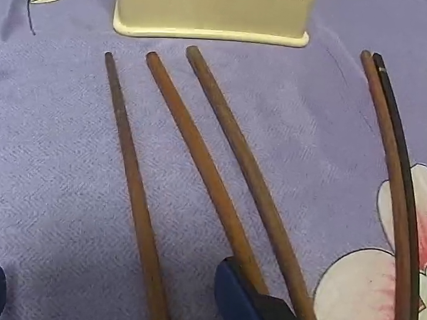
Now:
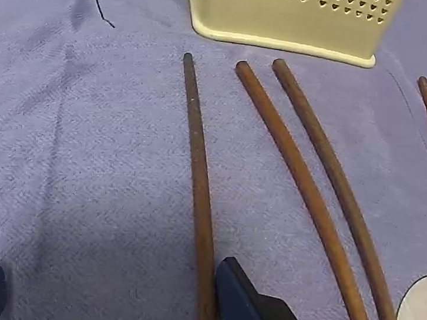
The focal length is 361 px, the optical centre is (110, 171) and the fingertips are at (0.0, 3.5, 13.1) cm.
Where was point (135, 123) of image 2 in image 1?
[40, 117]
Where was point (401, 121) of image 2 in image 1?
[335, 95]
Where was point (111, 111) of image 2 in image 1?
[21, 109]
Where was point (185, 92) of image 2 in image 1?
[94, 86]
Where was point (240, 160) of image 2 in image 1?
[138, 143]
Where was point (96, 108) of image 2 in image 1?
[9, 108]
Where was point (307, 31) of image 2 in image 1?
[225, 17]
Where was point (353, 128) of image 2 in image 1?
[271, 105]
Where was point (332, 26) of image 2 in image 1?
[251, 8]
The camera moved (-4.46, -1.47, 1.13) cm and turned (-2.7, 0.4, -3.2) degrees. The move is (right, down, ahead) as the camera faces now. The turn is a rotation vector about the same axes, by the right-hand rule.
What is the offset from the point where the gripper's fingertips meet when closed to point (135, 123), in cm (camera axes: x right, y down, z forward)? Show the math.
Same point in image 1: (40, 117)
Lens distortion: small
Without the rotation = (40, 117) rotated by (2.7, -0.4, 3.2) degrees = (40, 95)
Parallax in x = 40 - 135 = -95 px
Pixels from centre = 40 - 110 = -70 px
Depth = (focal length · move right - pixels from centre · move ahead) / parallax = (361 · (-4.46) - (-70) · 1.13) / (-95) = (-1610.06 - (-79.1)) / (-95) = -1530.96 / (-95) = 16.1 cm
Right of the camera = (x - centre x) · depth / focal length = (135 - 110) · 16.1 / 361 = 1.1 cm
Down from the camera = (y - centre y) · depth / focal length = (123 - 171) · 16.1 / 361 = -2.1 cm
From the fingertips = (right, down, depth) - fingertips = (1.1, -2.1, 16.1) - (0.0, 3.5, 13.1) = (1.1, -5.6, 3.0) cm
Between the fingers? no
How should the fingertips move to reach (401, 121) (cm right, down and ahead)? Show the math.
Same point in image 1: (335, 95)
Lens distortion: too large to triangulate
Depth by eye ≈ 16.3 cm
Right of the camera ≈ 17.5 cm
Down from the camera ≈ -3.0 cm
From the fingertips = (right, down, depth) - fingertips = (17.5, -3.0, 16.3) - (0.0, 3.5, 13.1) = (17.5, -6.5, 3.2) cm
Between the fingers? no
